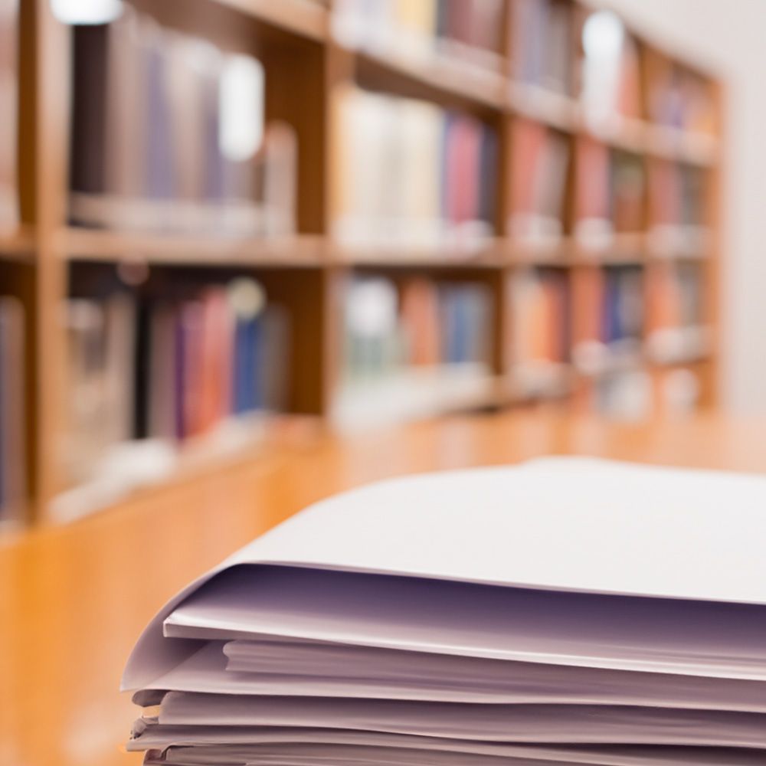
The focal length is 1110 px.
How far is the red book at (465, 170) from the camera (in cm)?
275.6
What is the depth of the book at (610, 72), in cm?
364.6
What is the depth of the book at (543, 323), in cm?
328.9
